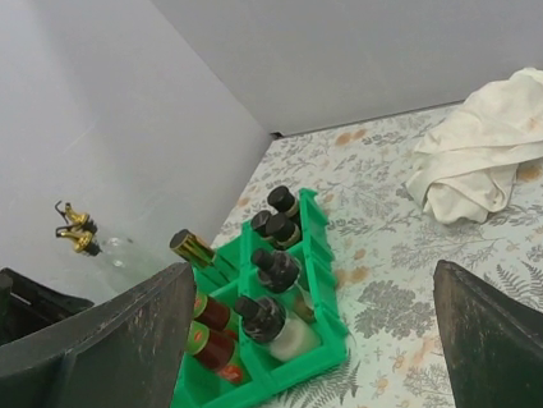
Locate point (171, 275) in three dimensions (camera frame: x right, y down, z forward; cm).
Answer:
(-2.5, 1.9, 13.2)

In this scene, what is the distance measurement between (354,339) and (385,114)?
0.51 meters

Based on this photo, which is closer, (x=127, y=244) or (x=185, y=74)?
(x=127, y=244)

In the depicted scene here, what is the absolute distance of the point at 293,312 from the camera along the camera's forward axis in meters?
0.67

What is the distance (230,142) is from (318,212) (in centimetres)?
41.8

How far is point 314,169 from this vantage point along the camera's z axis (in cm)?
100.8

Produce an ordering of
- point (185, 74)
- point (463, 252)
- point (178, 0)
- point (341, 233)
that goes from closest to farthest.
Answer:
point (463, 252) < point (341, 233) < point (178, 0) < point (185, 74)

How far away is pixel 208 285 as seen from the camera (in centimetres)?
85.5

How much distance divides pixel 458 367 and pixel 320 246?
63.2 cm

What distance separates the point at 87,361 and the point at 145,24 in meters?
1.06

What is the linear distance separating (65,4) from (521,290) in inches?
35.17

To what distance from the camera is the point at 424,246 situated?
0.69 meters

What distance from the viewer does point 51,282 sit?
90.0cm

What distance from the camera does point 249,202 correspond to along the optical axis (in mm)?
1089

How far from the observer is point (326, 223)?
85.1 centimetres

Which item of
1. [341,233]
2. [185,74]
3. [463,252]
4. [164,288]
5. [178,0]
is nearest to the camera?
[164,288]

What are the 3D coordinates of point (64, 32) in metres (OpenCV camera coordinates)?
(-0.370, -0.308, 0.938)

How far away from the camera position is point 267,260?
676mm

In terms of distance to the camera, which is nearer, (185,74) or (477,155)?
(477,155)

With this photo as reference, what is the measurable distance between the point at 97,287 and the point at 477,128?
2.341 ft

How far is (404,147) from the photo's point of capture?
0.87m

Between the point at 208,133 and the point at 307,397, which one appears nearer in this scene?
the point at 307,397

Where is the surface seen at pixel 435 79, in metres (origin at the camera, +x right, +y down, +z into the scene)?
(0.293, -0.222, 0.877)
